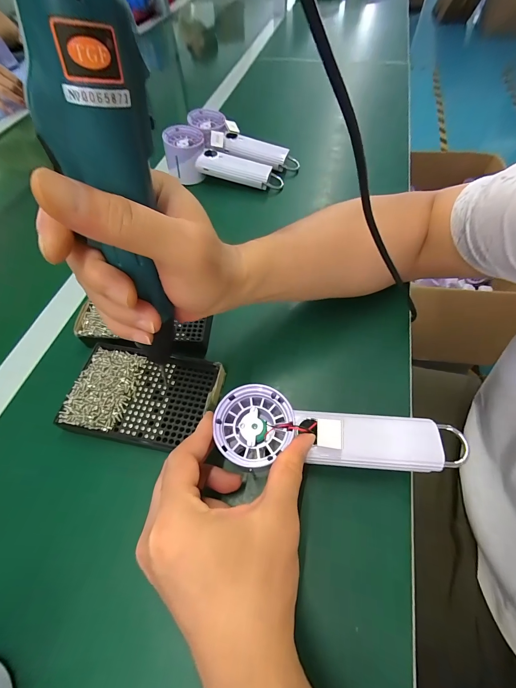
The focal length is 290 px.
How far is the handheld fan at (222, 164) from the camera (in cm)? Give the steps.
Edge pixels: (163, 131), (279, 190)
Physical size ≈ 21.2 cm
Size in pixels = √((279 - 163)² + (190 - 131)²) = 130 px
Distance = focal length · physical size / size in pixels = 290 · 21.2 / 130 = 47.3 cm
